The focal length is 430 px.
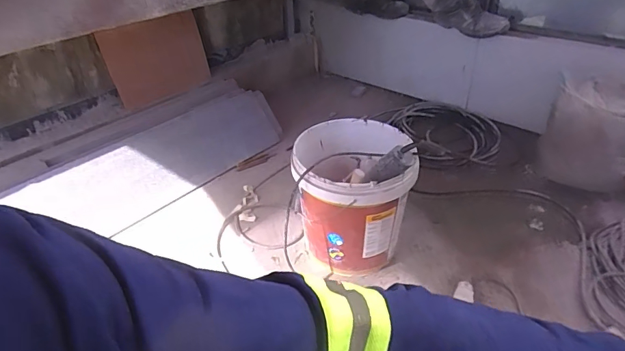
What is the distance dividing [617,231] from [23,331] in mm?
1437

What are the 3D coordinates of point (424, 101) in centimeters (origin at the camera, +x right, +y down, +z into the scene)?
(48.3, -32.4, 185.3)

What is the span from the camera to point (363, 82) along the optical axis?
2.033 metres

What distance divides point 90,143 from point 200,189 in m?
0.404

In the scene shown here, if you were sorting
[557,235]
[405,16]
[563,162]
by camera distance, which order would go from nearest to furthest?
[557,235] → [563,162] → [405,16]

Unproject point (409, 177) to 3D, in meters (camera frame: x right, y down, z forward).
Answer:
(0.218, 0.004, 0.977)

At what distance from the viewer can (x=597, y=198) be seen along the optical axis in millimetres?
1359

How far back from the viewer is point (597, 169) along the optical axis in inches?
51.49

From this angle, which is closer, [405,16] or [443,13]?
[443,13]

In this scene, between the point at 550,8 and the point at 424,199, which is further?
the point at 550,8

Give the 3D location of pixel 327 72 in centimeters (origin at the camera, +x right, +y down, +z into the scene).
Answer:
(7.6, -53.3, 216.0)

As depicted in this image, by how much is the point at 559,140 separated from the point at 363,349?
140.0 cm

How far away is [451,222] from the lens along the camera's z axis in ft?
4.150

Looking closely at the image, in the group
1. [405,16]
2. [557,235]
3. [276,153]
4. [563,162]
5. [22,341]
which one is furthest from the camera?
[405,16]

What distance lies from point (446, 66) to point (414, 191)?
674mm

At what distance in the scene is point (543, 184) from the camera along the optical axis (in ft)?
4.657

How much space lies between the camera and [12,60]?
1.271 metres

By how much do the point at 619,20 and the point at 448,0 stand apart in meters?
0.704

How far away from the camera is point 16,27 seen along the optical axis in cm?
85.3

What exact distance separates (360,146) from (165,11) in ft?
2.078

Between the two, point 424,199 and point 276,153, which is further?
point 276,153

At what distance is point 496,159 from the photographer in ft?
5.021

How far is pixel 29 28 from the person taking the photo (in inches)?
34.26
